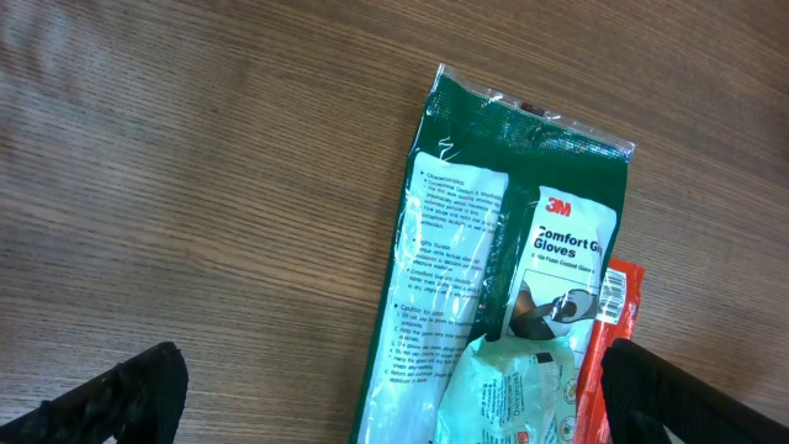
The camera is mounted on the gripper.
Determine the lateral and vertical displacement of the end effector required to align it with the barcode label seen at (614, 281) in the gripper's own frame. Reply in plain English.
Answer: The sideways and vertical offset from the gripper's axis to the barcode label seen at (614, 281) is 13.0 cm to the right and 6.4 cm down.
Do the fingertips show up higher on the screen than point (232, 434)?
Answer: Yes.
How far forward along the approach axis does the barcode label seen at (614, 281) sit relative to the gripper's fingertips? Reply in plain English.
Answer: Ignoring sideways offset, the barcode label seen at (614, 281) is ahead of the fingertips along the approach axis by 12.8 cm.
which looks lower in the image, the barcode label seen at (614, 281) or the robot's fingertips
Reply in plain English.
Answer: The robot's fingertips are lower in the image.
